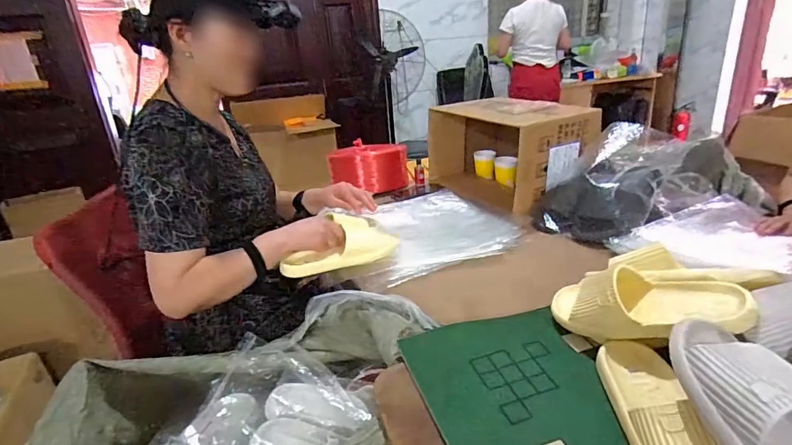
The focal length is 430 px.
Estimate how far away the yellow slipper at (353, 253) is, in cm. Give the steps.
Edge pixels: (279, 263), (398, 238)
True size across the line of sight ≈ 25.5 cm
Apparent size = √((398 - 279)² + (263 - 238)²) = 122 px
Distance from the camera = focal length · true size / apparent size = 430 · 25.5 / 122 = 89.9 cm
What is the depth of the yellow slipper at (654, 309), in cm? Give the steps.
Edge pixels: (551, 308), (751, 293)
True size across the line of sight ≈ 27.9 cm
Apparent size = √((751 - 551)² + (308 - 293)²) = 201 px
Distance from the camera = focal length · true size / apparent size = 430 · 27.9 / 201 = 59.7 cm
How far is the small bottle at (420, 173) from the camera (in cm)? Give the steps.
Edge pixels: (420, 159), (420, 185)
True size across the line of sight ≈ 8.7 cm
Apparent size = 185 - 159 = 26 px
Distance from the camera = focal length · true size / apparent size = 430 · 8.7 / 26 = 143.9 cm
